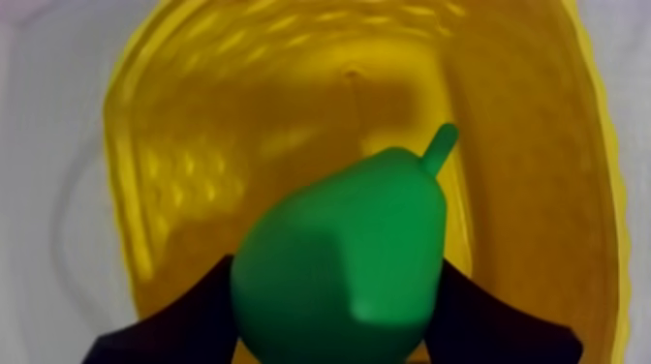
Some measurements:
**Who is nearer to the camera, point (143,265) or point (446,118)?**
point (143,265)

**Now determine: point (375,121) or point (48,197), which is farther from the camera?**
point (48,197)

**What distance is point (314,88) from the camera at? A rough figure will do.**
roughly 23 cm

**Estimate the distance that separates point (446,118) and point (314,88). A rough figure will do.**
roughly 8 cm

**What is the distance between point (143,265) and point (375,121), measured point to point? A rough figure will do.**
roughly 16 cm

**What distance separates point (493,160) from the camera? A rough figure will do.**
roughly 20 cm

